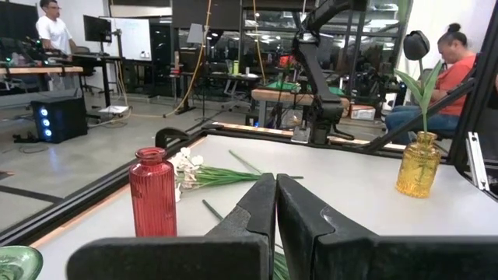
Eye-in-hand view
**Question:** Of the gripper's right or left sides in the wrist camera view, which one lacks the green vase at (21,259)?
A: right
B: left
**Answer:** A

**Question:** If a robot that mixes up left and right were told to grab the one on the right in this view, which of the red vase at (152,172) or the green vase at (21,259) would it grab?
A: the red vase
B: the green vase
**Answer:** B

